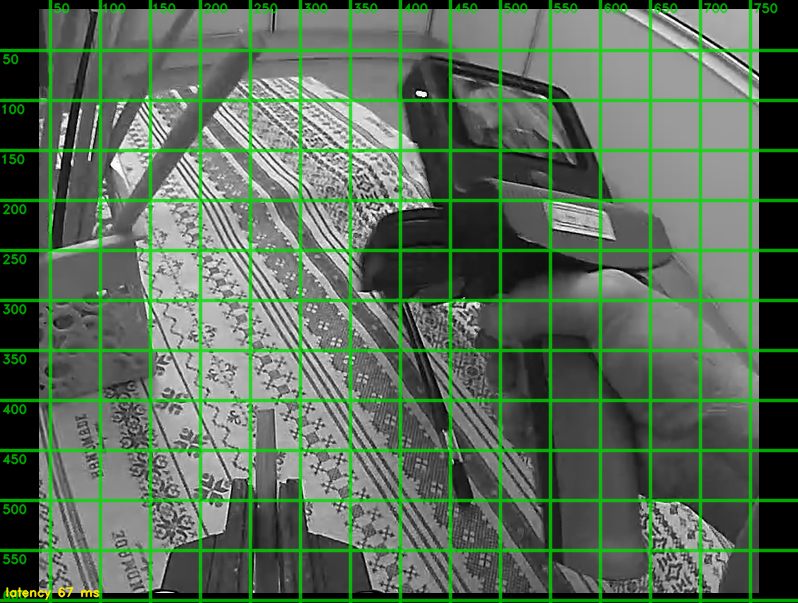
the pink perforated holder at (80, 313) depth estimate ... 22.3 cm
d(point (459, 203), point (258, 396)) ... 15.7 cm
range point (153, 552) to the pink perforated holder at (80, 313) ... 11.4 cm
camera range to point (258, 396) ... 28.2 cm
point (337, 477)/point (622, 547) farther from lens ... Point (337, 477)
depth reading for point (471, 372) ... 32.4 cm
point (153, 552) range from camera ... 21.0 cm
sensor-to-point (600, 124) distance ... 91.4 cm
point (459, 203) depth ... 18.5 cm
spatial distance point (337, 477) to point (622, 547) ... 14.6 cm
